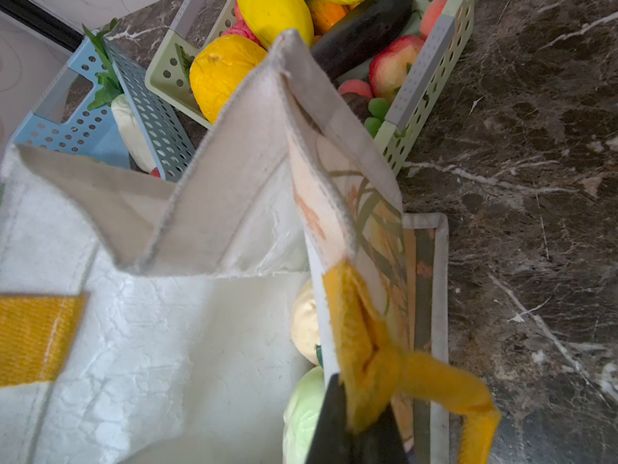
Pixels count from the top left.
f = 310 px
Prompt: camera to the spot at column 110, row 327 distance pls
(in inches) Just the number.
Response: 7.4

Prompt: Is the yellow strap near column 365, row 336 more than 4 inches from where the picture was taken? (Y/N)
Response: N

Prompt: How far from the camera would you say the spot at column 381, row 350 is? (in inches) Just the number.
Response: 2.9

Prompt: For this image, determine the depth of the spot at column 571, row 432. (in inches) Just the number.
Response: 7.4

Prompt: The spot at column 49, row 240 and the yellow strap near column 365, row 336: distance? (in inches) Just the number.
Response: 6.0

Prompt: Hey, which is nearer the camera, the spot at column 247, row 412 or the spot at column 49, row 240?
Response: spot at column 49, row 240

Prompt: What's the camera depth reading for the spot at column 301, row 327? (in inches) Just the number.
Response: 9.2

